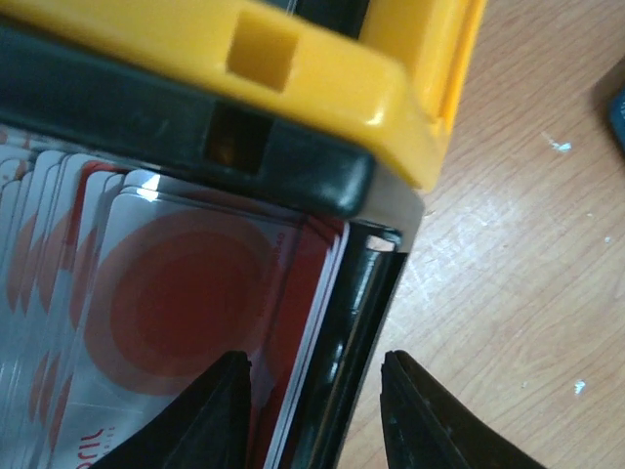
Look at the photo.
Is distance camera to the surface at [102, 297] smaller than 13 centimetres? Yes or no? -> yes
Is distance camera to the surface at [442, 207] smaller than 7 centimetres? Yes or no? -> no
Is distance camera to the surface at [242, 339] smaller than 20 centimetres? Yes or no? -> yes
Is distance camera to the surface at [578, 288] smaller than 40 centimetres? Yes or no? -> yes
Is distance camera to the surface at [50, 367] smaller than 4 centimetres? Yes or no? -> no
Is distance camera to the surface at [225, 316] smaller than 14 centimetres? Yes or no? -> yes
